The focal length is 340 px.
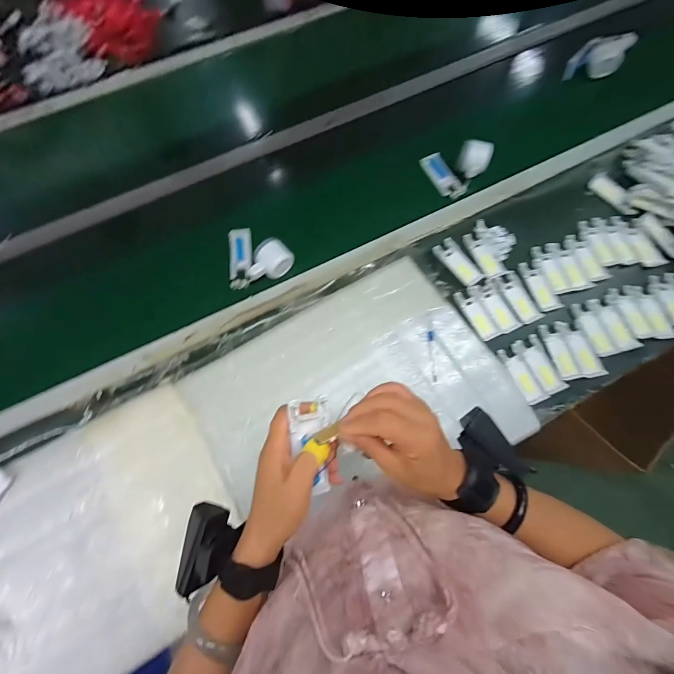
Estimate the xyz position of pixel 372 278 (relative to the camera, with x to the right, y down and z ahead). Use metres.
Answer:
(0.067, -0.111, 0.642)

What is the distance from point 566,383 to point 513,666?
1.643ft

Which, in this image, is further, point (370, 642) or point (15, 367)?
point (15, 367)

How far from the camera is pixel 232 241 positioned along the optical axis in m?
0.671

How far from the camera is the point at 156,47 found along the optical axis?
2.904 feet

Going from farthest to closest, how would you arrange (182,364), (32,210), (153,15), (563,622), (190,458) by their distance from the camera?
(32,210) → (153,15) → (182,364) → (190,458) → (563,622)

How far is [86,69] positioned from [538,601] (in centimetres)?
124.8

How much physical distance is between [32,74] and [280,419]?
43.40 inches

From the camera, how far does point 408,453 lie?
291mm

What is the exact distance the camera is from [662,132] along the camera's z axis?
70.5cm

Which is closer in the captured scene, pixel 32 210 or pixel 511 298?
pixel 511 298

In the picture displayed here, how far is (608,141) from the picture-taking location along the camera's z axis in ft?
2.403

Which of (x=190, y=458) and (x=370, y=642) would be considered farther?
(x=190, y=458)

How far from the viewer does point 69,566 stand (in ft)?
1.634

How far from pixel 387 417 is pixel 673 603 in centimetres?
21.2

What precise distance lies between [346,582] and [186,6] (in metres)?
1.392

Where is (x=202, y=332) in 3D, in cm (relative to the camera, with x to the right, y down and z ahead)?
(-24.7, -0.8, 62.0)

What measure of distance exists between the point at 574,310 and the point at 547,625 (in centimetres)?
58.1

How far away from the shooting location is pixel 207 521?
303 mm

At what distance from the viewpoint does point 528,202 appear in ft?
2.275

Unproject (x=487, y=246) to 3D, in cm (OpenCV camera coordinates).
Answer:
(30.0, -18.0, 67.3)

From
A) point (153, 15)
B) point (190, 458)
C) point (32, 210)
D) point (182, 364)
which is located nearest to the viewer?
point (190, 458)

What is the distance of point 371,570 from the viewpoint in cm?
26.5
